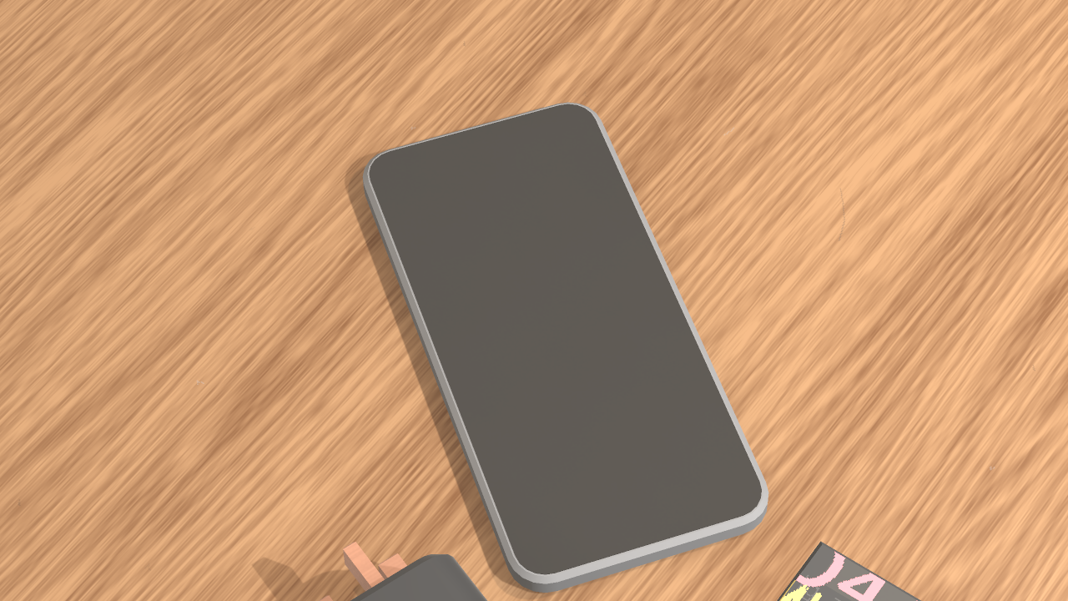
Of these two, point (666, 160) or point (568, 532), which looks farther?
point (666, 160)

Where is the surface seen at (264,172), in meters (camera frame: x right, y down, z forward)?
(-0.081, -0.039, 0.802)

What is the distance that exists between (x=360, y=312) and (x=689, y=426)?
4.10 inches

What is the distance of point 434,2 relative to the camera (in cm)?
84.0

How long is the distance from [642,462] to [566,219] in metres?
0.086

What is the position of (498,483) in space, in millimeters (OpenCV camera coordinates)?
(-10, 50, 731)

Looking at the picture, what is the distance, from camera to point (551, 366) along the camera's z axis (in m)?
0.752

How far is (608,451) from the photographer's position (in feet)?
2.416

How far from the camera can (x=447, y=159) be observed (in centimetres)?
79.4

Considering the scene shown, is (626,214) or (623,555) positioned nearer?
(623,555)

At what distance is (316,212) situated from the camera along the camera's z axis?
2.604 ft

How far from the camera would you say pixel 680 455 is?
736mm

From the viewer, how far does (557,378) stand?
750mm

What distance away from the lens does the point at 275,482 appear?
741 millimetres

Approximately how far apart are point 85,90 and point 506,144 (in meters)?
0.133

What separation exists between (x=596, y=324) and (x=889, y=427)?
88mm
